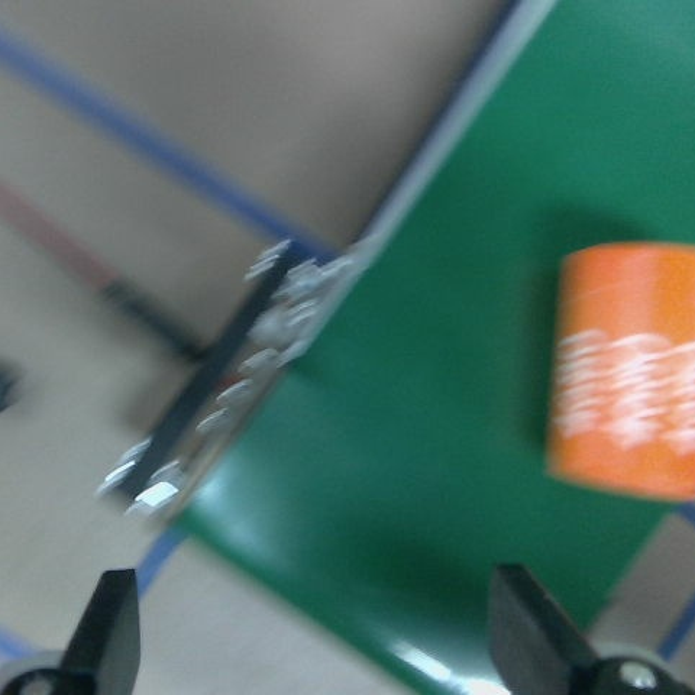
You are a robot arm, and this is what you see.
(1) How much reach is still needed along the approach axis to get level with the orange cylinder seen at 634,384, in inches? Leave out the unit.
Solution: 3.8
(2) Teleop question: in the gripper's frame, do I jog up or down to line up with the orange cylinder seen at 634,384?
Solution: up
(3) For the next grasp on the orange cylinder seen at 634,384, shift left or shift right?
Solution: right
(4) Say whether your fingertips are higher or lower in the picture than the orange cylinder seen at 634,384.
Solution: lower
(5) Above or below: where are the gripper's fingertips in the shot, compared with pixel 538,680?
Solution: above
